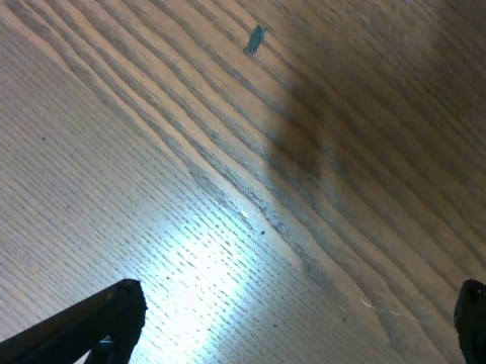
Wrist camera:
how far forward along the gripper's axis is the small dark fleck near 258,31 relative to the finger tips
Still 11 centimeters.

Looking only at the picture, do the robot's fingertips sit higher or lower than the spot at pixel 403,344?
In the picture, the robot's fingertips appear higher than the spot at pixel 403,344.

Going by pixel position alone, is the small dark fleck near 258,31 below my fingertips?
No.

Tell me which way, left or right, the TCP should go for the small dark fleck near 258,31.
My answer: left.

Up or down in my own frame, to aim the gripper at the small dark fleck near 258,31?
Move the gripper up.

